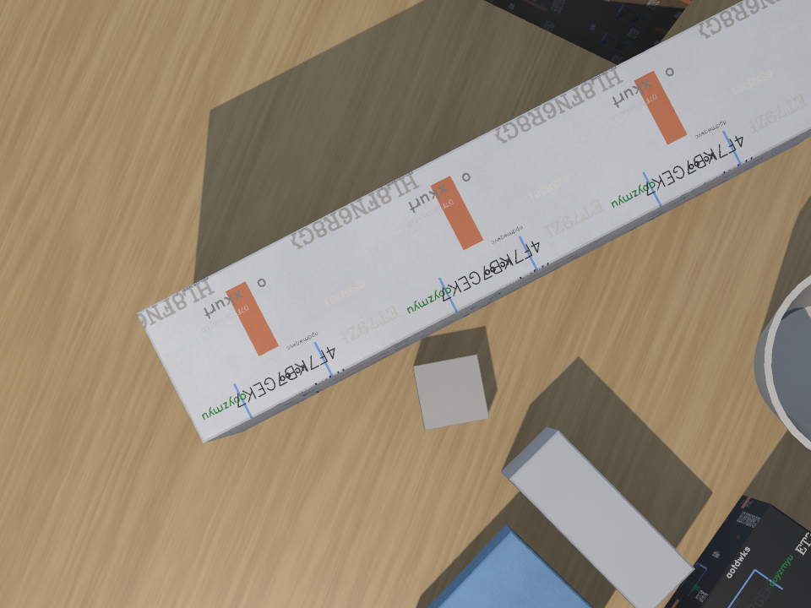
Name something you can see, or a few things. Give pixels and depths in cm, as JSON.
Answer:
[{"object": "box", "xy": [597, 519], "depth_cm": 84.5}]

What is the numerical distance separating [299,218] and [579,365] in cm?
14.8

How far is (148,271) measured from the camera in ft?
3.03

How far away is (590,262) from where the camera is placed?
0.92m

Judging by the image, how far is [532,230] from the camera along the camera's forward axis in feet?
2.43

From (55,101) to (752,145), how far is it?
350 mm

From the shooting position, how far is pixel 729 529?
2.930 feet

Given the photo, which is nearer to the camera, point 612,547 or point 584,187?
point 584,187

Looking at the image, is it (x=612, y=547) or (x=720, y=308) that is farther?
(x=720, y=308)

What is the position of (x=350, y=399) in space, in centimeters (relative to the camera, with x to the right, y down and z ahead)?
(-2.6, 4.5, 92.0)

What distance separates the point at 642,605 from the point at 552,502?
58 millimetres

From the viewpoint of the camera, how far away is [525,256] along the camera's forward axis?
740 millimetres

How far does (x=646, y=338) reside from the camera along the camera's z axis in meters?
0.92

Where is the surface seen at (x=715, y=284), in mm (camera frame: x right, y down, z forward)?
(146, -9, 923)

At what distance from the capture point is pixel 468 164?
0.74 m

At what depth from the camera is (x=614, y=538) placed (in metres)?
0.84

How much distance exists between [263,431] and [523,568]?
140 millimetres
